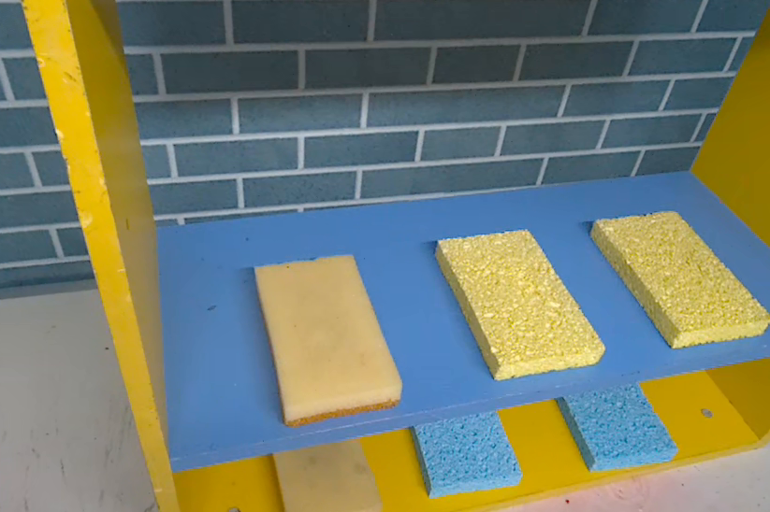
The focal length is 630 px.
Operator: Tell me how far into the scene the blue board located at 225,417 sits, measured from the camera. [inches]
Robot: 14.7 inches
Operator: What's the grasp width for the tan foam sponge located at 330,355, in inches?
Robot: 2.7 inches
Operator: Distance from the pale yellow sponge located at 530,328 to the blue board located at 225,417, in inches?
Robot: 8.0 inches
